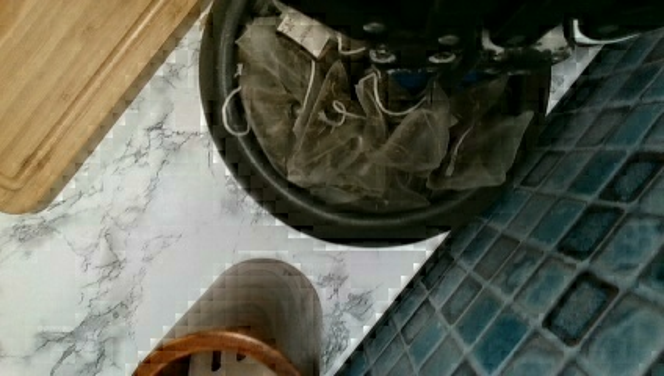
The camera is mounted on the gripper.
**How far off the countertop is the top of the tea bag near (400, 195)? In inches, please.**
5.6

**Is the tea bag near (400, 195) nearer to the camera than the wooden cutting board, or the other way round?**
tea bag

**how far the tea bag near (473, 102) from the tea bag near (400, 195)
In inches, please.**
2.0

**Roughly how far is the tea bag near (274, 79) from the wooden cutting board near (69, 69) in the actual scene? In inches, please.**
7.9

